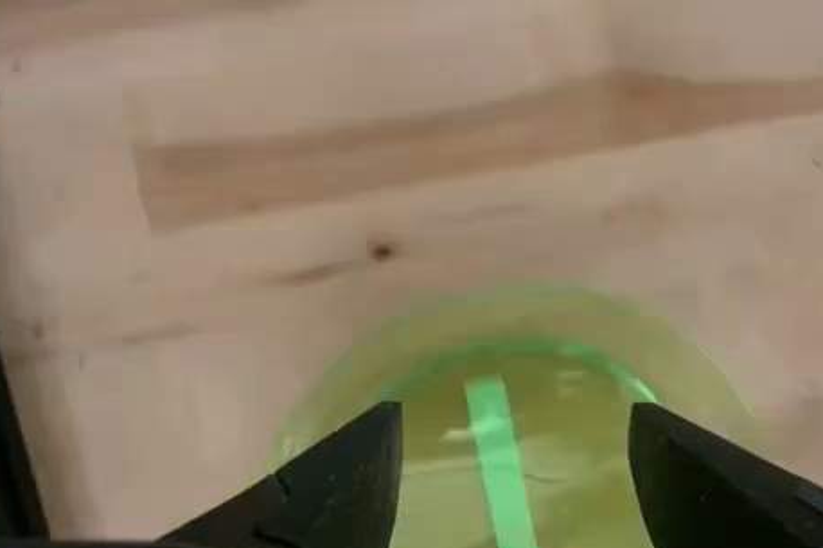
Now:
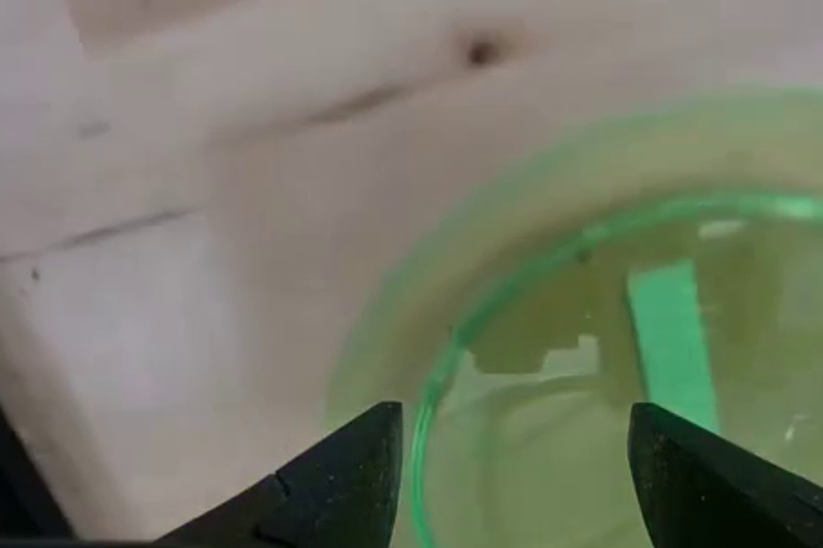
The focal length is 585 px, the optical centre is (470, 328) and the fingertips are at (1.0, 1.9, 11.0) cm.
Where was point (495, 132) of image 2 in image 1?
[388, 296]
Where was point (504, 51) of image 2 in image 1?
[397, 252]
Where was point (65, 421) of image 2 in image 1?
[71, 467]
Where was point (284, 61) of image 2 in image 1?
[268, 249]
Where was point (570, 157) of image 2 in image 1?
[432, 313]
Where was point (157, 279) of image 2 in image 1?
[164, 372]
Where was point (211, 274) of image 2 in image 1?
[202, 371]
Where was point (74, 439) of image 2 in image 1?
[75, 480]
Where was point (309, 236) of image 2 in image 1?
[270, 350]
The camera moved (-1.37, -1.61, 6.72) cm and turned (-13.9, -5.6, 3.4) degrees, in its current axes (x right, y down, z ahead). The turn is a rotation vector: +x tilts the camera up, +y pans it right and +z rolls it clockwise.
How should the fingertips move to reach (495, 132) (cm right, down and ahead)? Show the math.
In image 1: (388, 296)
Lens distortion: small
With the camera's turn undone = (388, 296) rotated by (13.9, 5.6, -3.4) degrees = (438, 153)
Parallax in x = 438 - 495 = -57 px
Pixels from centre = 438 - 470 = -32 px
Depth = (focal length · move right - pixels from centre · move ahead) / parallax = (585 · (-1.37) - (-32) · 6.72) / (-57) = (-801.45 - (-215.04)) / (-57) = -586.41 / (-57) = 10.3 cm
Right of the camera = (x - centre x) · depth / focal length = (495 - 470) · 10.3 / 585 = 0.4 cm
Down from the camera = (y - centre y) · depth / focal length = (132 - 328) · 10.3 / 585 = -3.5 cm
From the fingertips = (right, down, depth) - fingertips = (0.4, -3.5, 10.3) - (1.0, 1.9, 11.0) = (-0.6, -5.4, -0.7) cm
Between the fingers? no
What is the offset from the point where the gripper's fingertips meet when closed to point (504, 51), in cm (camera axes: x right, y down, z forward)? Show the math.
In image 1: (397, 252)
Lens distortion: small
With the camera's turn undone = (397, 252) rotated by (13.9, 5.6, -3.4) degrees = (443, 104)
Parallax in x = 443 - 504 = -61 px
Pixels from centre = 443 - 470 = -27 px
Depth = (focal length · move right - pixels from centre · move ahead) / parallax = (585 · (-1.37) - (-27) · 6.72) / (-61) = (-801.45 - (-181.44)) / (-61) = -620.01 / (-61) = 10.2 cm
Right of the camera = (x - centre x) · depth / focal length = (504 - 470) · 10.2 / 585 = 0.6 cm
Down from the camera = (y - centre y) · depth / focal length = (51 - 328) · 10.2 / 585 = -4.8 cm
From the fingertips = (right, down, depth) - fingertips = (0.6, -4.8, 10.2) - (1.0, 1.9, 11.0) = (-0.4, -6.7, -0.8) cm
Between the fingers? no
